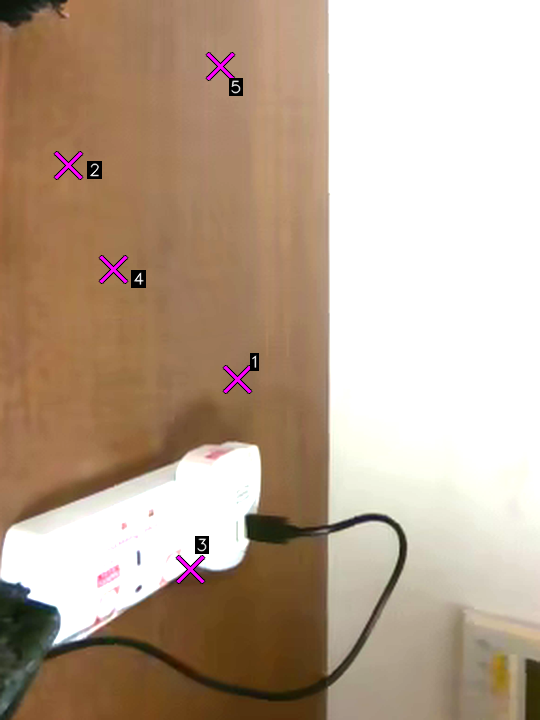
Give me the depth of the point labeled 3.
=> 44.1 centimeters
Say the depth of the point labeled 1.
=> 48.0 centimeters
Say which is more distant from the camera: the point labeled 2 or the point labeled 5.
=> the point labeled 5
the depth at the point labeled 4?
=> 34.9 centimeters
